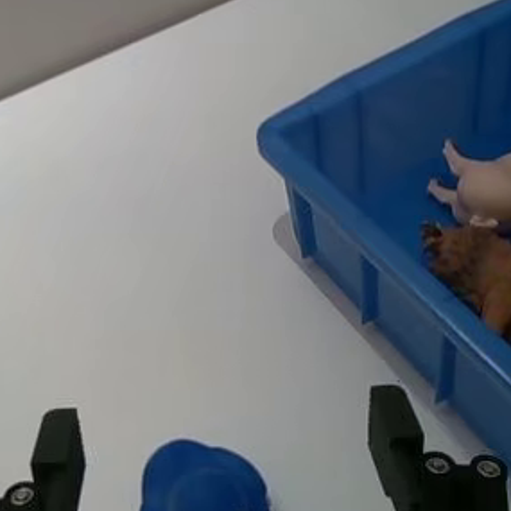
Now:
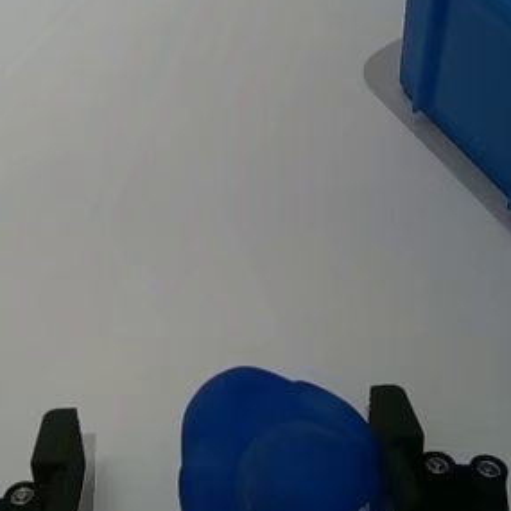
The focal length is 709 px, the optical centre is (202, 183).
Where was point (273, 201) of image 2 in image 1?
[209, 327]
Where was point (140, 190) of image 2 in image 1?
[119, 325]
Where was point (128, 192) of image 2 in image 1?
[110, 326]
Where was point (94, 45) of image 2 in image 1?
[86, 220]
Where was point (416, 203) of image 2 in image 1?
[305, 323]
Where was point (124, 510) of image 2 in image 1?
out of view
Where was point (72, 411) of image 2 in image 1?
on the gripper
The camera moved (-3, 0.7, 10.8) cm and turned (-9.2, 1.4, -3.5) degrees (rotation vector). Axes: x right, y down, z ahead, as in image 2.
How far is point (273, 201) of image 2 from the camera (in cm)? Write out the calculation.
In image 1: (209, 327)
Lens distortion: small
With the camera's turn undone = (209, 327) rotated by (9.2, -1.4, 3.5) degrees = (186, 211)
Shift in x = 186 - 273 = -87 px
Pixels from centre = 186 - 202 = -16 px
Depth = (focal length × move right - pixels from centre × move ahead) / shift = (709 × (-3) - (-16) × 10.8) / (-87) = (-2127 - (-172.8)) / (-87) = -1954.2 / (-87) = 22.5 cm
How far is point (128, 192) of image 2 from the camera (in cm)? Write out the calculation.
In image 1: (110, 326)
Lens distortion: small
With the camera's turn undone = (110, 326) rotated by (9.2, -1.4, 3.5) degrees = (89, 204)
Shift in x = 89 - 128 = -39 px
Pixels from centre = 89 - 202 = -113 px
Depth = (focal length × move right - pixels from centre × move ahead) / shift = (709 × (-3) - (-113) × 10.8) / (-39) = (-2127 - (-1220.4)) / (-39) = -906.6 / (-39) = 23.2 cm
